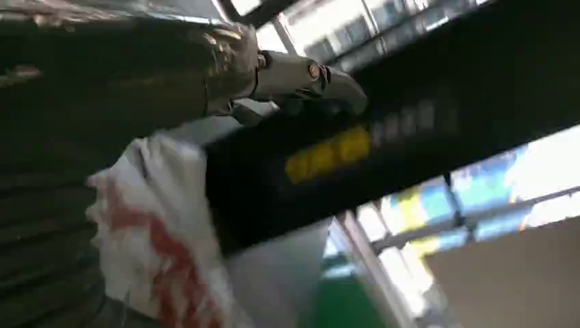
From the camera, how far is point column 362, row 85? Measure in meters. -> 0.270 meters
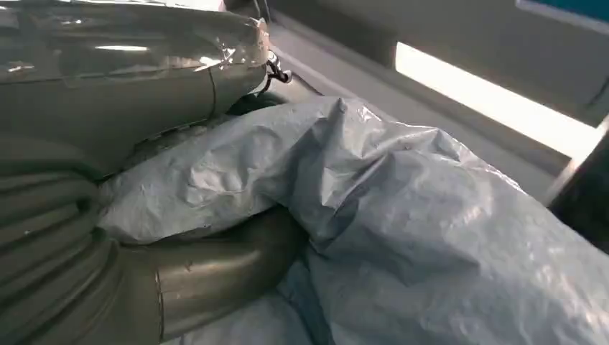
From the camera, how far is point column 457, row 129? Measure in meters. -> 2.085 meters
